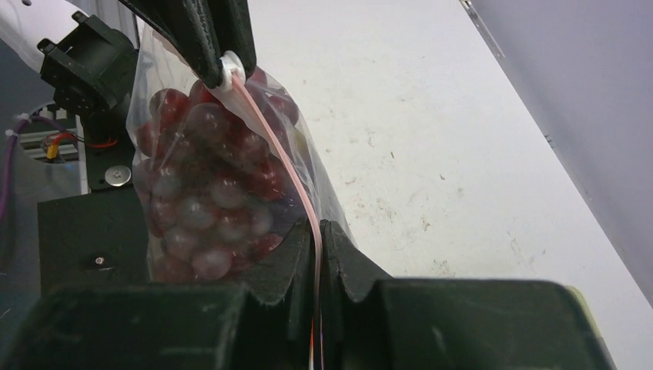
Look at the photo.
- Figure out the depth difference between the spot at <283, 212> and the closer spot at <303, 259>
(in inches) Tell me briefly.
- 2.5 inches farther.
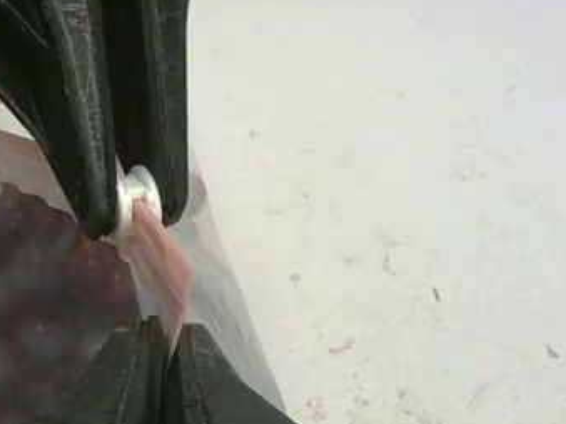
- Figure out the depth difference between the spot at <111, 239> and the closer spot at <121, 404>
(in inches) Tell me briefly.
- 2.3 inches farther.
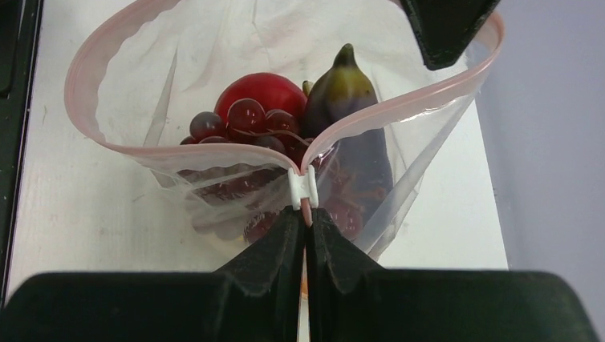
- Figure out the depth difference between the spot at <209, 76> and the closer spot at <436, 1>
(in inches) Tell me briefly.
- 10.1 inches farther.
